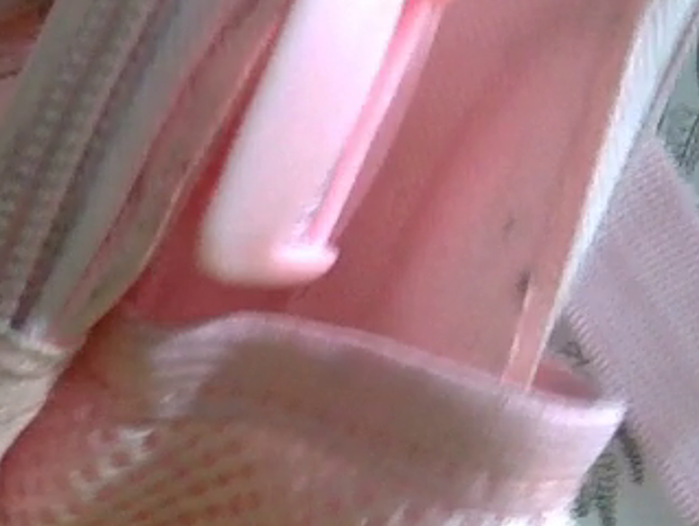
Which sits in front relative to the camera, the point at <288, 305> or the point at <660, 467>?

the point at <288, 305>

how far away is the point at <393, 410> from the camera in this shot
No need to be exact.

roughly 0.07 meters

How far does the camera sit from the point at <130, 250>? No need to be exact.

roughly 0.07 meters

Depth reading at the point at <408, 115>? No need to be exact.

roughly 0.09 meters

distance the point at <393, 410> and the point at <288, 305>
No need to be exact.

roughly 0.02 meters

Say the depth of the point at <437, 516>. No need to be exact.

roughly 0.07 meters

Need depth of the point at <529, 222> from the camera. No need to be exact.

roughly 0.08 meters

